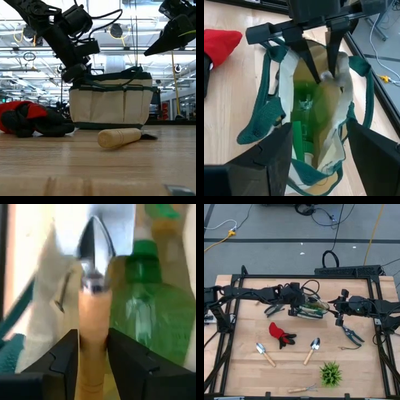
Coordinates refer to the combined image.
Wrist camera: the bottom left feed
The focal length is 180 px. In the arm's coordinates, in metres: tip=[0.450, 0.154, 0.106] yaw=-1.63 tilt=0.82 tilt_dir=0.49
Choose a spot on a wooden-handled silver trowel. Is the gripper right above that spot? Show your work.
Wooden-handled silver trowel: pixel (96, 236)
Spot straight below the gripper: (130, 346)
Offset right in the picture: about 0.022 m (measured parallel to the ground, though from here the point appears left of the landing spot)
Offset up in the picture: about 0.036 m
Picture right, in the arm's axes = (cos(yaw), sin(yaw)) = (cos(-1.63), sin(-1.63)) = (-0.059, -0.998)
Picture up, in the arm's axes = (-sin(yaw), cos(yaw)) = (0.998, -0.059)
Move = offset right * picture right + offset up * picture up = 0.022 * (-0.059, -0.998) + 0.036 * (0.998, -0.059) = (0.035, -0.024) m
New position = tip + move = (0.450, 0.154) + (0.035, -0.024) = (0.485, 0.130) m
Length of the move = sqrt(0.035^2 + (-0.024)^2) = 0.042 m
Lined up (within 0.02 m)? 0.042 >= 0.02, so no
